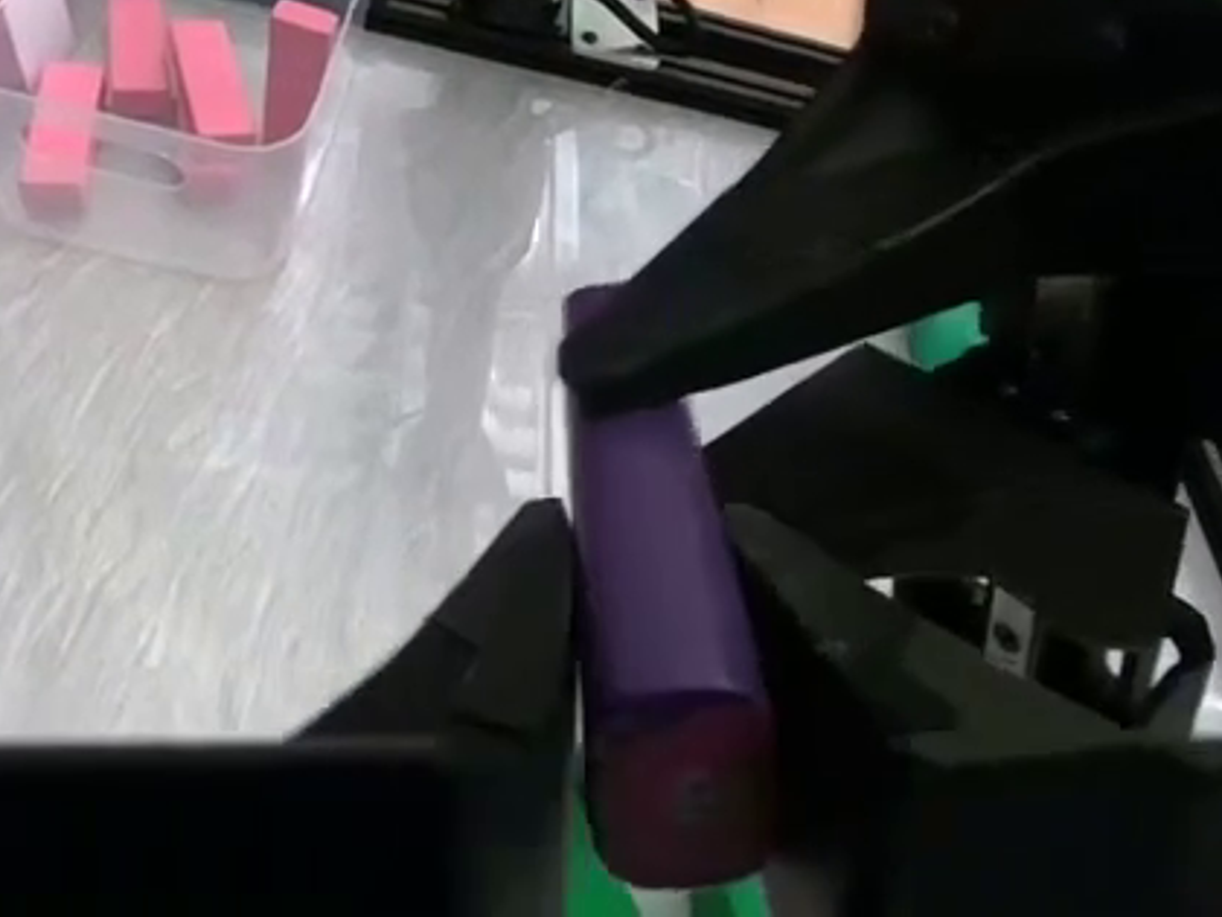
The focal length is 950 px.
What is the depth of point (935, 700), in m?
0.064
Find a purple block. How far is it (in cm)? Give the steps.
Position in the image: (676, 711)
Opposite edges: (585, 647), (751, 639)
Apparent size = √((751 − 585)² + (647 − 639)²) = 166 px
True size ≈ 1.4 cm
Distance = focal length × true size / apparent size = 950 × 1.4 / 166 = 8.0 cm
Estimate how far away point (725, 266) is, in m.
0.114
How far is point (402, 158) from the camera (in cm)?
46.6
